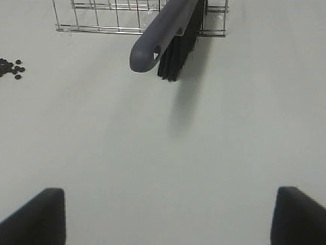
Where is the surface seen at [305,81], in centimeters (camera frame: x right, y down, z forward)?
(20.8, -6.0, 54.9)

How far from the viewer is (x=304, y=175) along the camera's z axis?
1.431 ft

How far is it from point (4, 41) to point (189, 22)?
1.081ft

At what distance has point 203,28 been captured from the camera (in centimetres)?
64.9

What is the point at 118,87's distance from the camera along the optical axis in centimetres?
56.2

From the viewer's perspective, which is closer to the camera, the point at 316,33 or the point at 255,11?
the point at 316,33

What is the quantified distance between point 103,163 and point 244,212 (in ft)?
0.581

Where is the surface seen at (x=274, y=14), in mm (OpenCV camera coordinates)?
(201, -194, 678)

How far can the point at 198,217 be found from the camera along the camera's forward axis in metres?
0.407

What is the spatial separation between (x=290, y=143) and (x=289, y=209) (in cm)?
38.5

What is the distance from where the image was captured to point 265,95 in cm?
53.2

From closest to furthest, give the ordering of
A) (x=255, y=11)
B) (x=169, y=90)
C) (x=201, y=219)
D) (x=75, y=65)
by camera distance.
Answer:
(x=201, y=219), (x=169, y=90), (x=75, y=65), (x=255, y=11)

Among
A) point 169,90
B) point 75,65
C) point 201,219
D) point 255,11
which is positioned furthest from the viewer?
point 255,11

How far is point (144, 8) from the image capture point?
719mm

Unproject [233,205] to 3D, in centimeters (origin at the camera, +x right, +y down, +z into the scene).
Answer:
(7.7, 9.0, 41.4)

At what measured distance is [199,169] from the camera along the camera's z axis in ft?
1.477

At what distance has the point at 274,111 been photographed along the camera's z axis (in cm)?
51.0

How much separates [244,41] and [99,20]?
0.269m

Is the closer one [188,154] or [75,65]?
[188,154]

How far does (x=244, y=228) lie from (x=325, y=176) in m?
0.119

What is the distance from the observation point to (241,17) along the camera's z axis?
676 mm

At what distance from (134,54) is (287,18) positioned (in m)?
0.386

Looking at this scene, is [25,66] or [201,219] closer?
[201,219]
